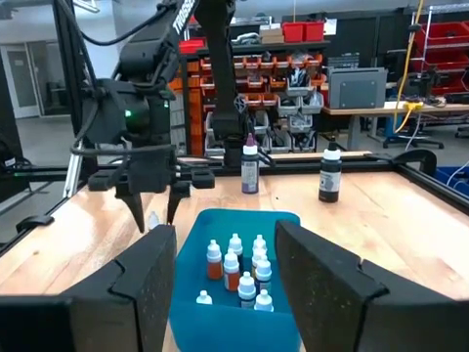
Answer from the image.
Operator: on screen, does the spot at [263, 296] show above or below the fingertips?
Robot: below
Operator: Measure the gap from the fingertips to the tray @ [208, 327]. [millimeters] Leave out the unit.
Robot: 199
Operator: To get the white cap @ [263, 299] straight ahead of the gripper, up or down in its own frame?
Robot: down
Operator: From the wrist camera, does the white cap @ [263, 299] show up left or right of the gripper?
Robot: right
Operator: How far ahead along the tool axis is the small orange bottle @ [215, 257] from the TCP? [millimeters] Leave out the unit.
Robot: 237
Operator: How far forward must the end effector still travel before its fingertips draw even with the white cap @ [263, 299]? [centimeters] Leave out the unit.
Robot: 16.7
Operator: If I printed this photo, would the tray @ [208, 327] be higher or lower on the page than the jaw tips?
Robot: lower
